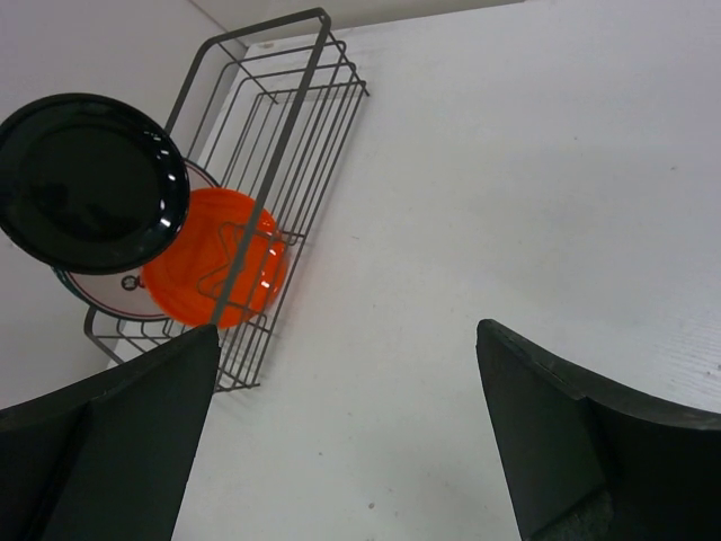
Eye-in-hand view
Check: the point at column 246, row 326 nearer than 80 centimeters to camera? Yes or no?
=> Yes.
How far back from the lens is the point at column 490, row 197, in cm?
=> 38.6 centimeters.
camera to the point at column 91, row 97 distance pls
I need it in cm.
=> 35.9 centimeters.
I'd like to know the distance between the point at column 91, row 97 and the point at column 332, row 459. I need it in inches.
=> 14.6 inches.
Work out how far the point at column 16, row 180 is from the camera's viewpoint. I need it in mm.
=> 343 millimeters.
